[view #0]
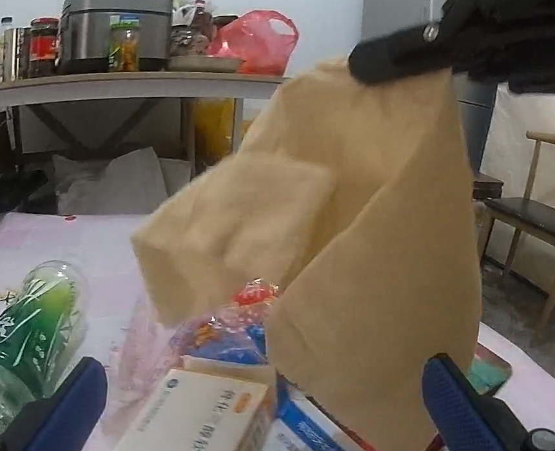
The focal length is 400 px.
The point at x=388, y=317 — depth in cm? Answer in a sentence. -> That's 14.3 centimeters.
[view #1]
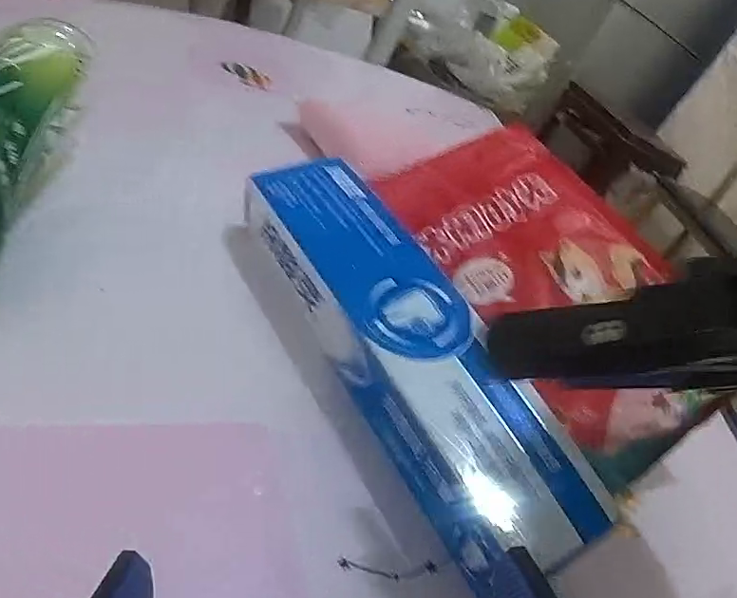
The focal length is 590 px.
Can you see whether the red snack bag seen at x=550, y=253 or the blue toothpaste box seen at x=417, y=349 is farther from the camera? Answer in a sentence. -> I think the red snack bag.
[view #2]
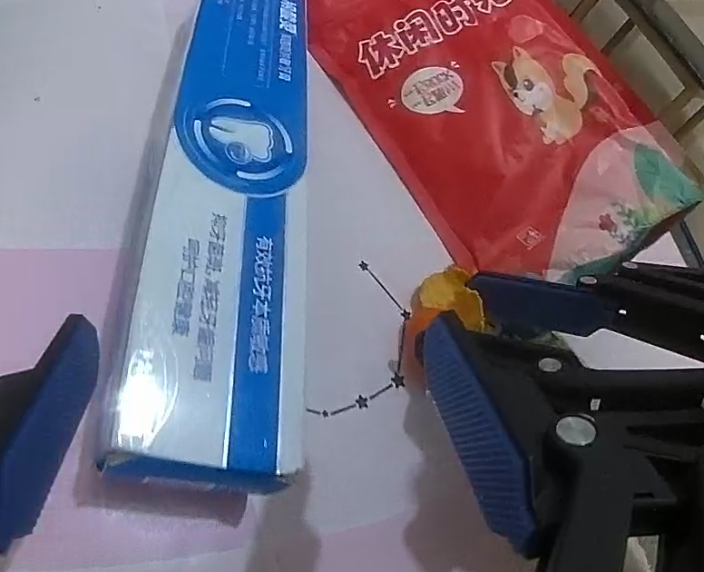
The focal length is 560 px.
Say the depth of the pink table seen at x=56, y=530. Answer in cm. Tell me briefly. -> 12.4 centimeters, roughly.
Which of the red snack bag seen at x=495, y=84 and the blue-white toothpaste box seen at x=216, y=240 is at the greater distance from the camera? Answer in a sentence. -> The red snack bag is the farther one.
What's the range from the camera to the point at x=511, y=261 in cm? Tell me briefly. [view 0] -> Estimated at 154.9 centimeters.
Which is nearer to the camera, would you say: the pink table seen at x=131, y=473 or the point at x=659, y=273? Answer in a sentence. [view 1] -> The pink table seen at x=131, y=473 is closer.
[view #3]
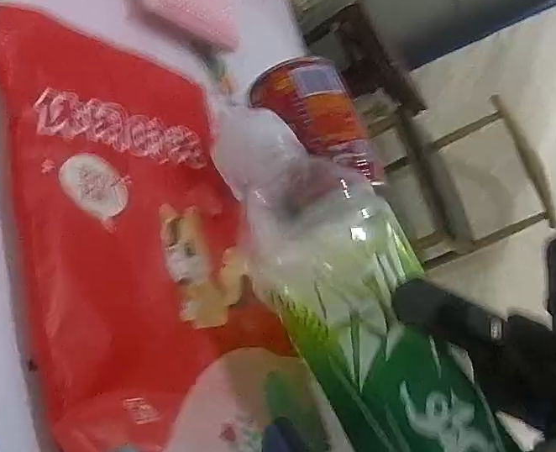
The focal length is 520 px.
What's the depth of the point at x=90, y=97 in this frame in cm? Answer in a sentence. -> Its depth is about 20.5 centimeters.
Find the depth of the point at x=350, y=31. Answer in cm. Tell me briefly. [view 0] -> Close to 219.4 centimeters.
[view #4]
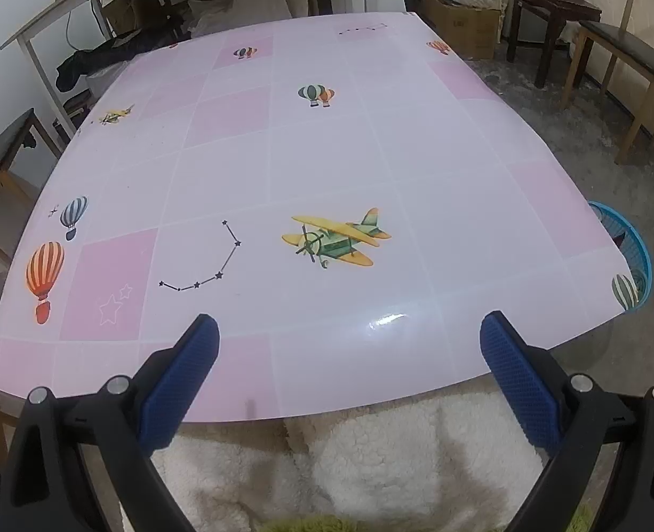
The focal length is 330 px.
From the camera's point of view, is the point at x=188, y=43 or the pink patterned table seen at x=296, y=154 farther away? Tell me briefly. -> The point at x=188, y=43.
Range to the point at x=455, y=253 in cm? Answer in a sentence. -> The depth is 20.5 centimeters.
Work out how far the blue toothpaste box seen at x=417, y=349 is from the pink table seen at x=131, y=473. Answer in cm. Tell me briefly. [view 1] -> Just about 10.4 centimeters.
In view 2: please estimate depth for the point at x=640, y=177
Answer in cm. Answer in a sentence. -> I'd say 24.5 centimeters.
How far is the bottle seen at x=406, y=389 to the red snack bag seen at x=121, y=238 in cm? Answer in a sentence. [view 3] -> I'd say 12.1 centimeters.
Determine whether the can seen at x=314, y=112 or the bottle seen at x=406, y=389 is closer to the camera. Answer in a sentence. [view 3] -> The bottle is nearer the lens.
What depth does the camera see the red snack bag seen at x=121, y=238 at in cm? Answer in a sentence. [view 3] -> The camera is 18.5 centimeters from the red snack bag seen at x=121, y=238.
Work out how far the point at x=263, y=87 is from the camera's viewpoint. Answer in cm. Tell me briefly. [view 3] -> Somewhere near 31.4 centimeters.
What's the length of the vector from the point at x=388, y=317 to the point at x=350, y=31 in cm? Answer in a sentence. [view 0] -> It's about 242.1 centimeters.
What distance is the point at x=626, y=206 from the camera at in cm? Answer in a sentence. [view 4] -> It's 71.7 centimeters away.
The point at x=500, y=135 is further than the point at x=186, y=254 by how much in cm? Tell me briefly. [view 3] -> Estimated 154.3 centimeters.
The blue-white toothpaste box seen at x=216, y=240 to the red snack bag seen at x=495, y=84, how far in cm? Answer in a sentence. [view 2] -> The distance is about 17.9 centimeters.
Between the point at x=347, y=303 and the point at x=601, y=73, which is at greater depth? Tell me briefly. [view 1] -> Looks like the point at x=601, y=73.
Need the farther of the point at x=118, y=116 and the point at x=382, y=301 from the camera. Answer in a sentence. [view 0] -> The point at x=118, y=116 is further away.
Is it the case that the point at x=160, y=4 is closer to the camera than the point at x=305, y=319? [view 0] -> No.
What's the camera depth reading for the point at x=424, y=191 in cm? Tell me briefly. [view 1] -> Roughly 33.0 centimeters from the viewpoint.
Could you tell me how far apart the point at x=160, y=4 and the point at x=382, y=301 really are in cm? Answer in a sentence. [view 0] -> That's roughly 92.7 centimeters.
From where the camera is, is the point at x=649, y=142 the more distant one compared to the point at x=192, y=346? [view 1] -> Yes.
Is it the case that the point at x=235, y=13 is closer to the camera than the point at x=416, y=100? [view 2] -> Yes.
